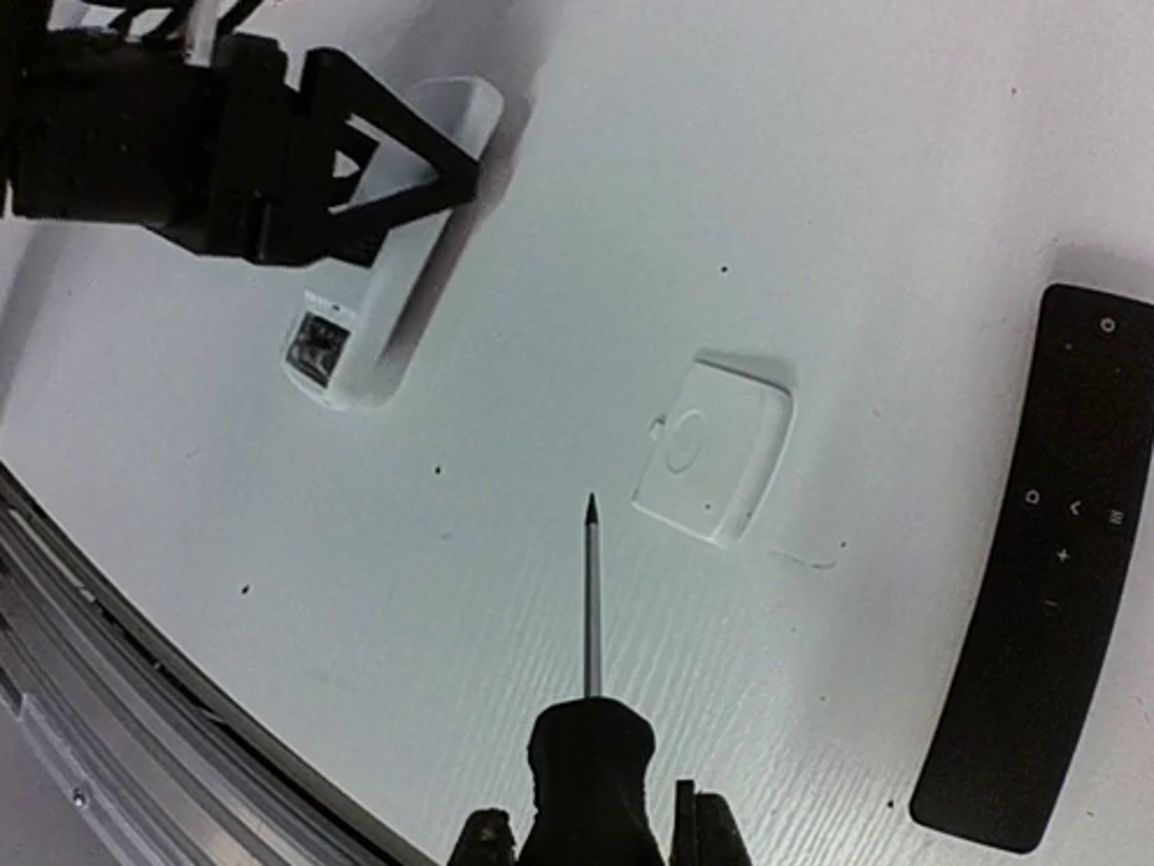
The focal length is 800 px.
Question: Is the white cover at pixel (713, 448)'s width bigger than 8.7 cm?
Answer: no

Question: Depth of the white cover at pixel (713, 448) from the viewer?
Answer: 23.7 cm

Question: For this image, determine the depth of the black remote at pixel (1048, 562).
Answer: 18.1 cm

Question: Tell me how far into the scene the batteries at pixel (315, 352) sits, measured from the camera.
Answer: 29.5 cm

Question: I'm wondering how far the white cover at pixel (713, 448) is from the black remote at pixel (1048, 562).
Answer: 10.2 cm

